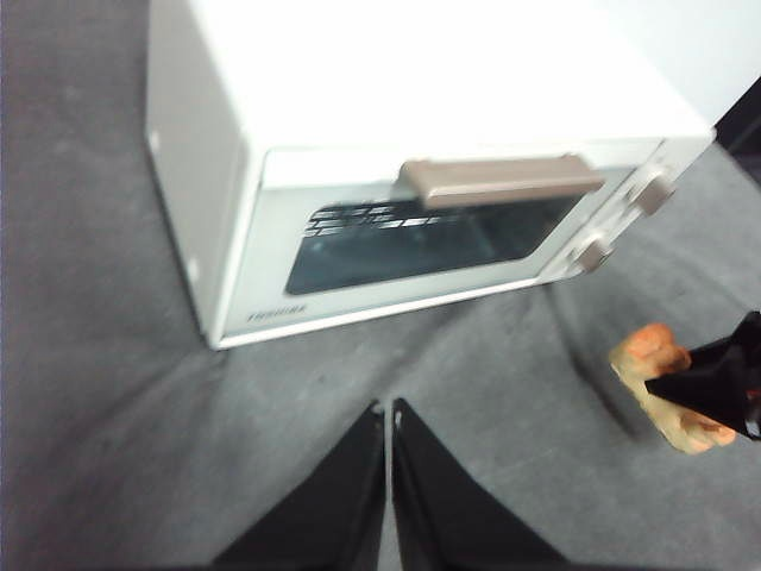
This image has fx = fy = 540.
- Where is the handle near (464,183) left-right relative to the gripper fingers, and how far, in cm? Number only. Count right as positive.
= 4
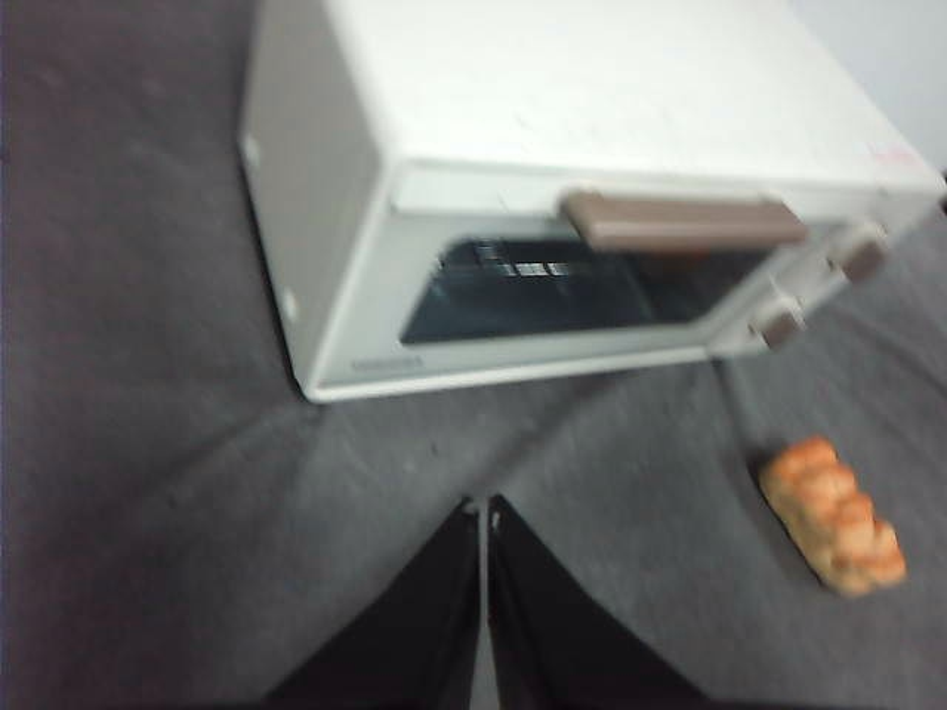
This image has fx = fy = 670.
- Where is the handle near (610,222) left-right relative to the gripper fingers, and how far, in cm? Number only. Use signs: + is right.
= 5
